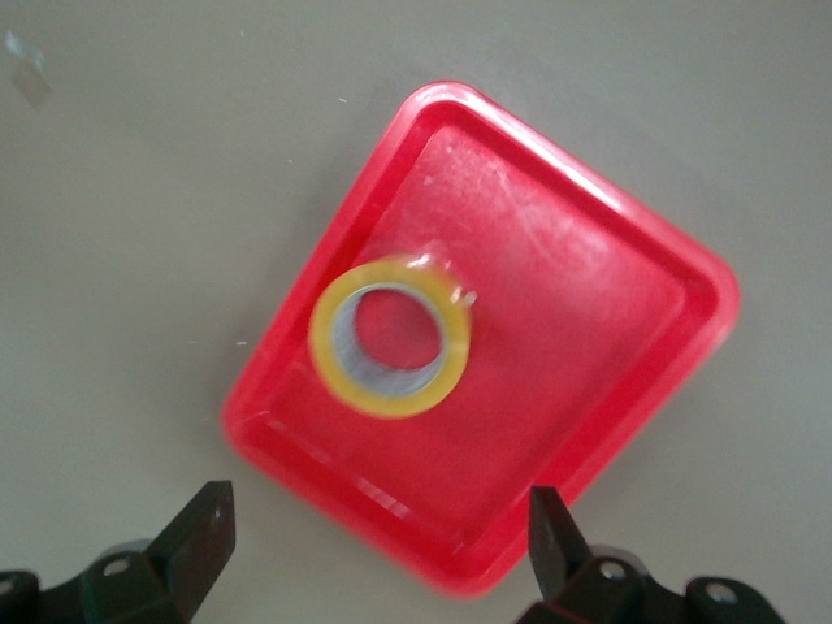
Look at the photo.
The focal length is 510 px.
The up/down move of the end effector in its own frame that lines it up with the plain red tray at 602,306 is 1.6 inches up.
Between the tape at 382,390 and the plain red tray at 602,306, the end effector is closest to the tape.
